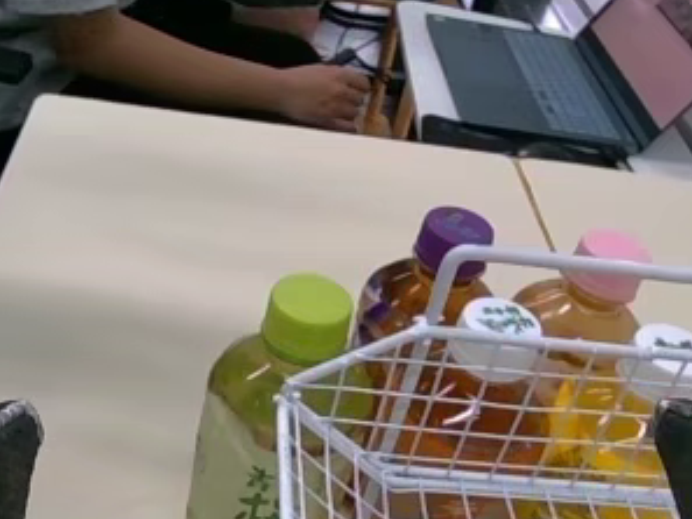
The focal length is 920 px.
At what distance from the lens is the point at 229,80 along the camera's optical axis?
1035 mm

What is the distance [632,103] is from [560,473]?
104.5 cm

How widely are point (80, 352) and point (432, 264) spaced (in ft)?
0.727

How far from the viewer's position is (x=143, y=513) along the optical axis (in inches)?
16.28

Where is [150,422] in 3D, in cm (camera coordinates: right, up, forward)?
(-10.2, -8.5, 46.1)

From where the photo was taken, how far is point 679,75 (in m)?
1.242

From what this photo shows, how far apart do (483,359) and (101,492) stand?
20.2 centimetres

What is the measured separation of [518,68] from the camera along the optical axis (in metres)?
1.344

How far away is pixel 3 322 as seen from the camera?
502 mm

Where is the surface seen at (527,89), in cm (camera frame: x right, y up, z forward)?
(24.3, 22.7, 128.4)

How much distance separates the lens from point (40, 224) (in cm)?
58.6

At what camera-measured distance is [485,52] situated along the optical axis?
4.516 feet

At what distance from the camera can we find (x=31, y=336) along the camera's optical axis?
1.631 feet

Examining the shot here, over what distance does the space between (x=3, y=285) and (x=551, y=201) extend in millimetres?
432

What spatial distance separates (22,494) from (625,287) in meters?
0.330

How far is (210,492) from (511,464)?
4.55 inches

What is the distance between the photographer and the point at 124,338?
1.675 ft

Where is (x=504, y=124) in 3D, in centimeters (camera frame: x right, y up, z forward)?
(19.4, 16.5, 117.6)
